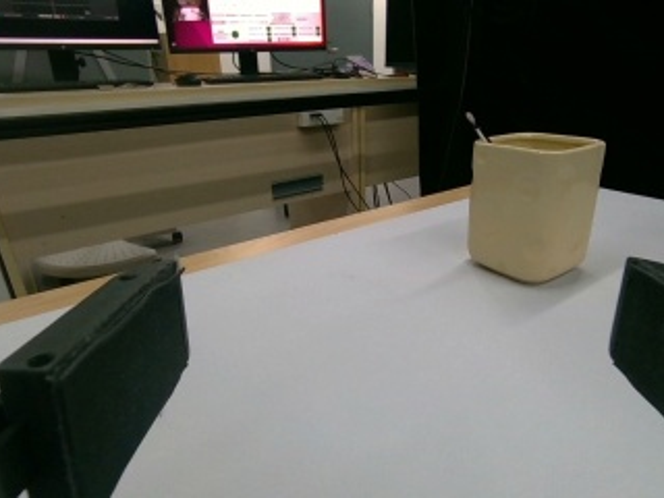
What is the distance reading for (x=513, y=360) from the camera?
10.71 inches

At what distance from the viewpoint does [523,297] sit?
1.121ft

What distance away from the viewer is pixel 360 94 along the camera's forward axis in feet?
4.26

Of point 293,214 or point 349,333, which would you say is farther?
point 293,214

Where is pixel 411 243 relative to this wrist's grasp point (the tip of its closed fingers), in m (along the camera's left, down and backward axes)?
(-0.068, -0.013, -0.345)

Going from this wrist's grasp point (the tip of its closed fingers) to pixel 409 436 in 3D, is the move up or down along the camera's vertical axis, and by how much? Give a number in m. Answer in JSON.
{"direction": "down", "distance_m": 0.085}

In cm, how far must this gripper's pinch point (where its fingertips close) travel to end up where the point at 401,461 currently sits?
13.2

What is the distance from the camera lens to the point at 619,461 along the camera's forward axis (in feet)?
0.65

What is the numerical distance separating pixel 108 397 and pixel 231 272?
1.130 feet

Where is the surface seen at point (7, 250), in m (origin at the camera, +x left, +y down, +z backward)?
(0.850, 0.002, -1.205)

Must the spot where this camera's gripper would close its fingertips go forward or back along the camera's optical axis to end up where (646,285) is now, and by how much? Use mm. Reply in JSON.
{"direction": "back", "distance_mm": 32}

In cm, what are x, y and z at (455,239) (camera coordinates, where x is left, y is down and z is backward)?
(-12.8, -1.0, -46.1)

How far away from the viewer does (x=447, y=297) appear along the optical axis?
350 millimetres

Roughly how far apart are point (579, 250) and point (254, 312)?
270 millimetres

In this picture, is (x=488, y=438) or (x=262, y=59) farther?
(x=262, y=59)

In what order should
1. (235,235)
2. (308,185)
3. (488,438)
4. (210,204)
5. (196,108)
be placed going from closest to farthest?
1. (488,438)
2. (196,108)
3. (210,204)
4. (308,185)
5. (235,235)

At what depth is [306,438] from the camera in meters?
0.22

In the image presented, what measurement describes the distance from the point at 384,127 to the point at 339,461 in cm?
161.4

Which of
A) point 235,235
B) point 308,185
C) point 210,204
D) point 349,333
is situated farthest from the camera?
point 235,235

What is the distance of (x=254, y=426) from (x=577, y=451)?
0.16 meters

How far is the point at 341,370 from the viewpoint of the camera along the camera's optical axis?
272mm

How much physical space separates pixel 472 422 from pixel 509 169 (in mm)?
197

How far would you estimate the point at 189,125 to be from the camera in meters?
1.36

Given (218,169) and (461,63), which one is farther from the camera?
(218,169)

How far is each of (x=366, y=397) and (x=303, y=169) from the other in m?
1.42

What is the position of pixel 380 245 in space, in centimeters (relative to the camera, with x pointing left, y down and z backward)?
(-4.9, -0.3, -45.4)

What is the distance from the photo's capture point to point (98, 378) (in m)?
0.07
